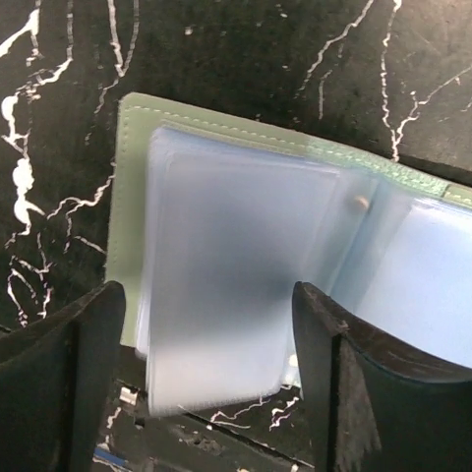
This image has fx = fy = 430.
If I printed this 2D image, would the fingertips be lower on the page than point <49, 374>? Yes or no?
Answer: no
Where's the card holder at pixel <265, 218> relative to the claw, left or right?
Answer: right
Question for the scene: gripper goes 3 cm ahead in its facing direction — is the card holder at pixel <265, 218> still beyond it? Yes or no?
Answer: no
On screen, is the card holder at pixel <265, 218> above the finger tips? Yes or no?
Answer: yes
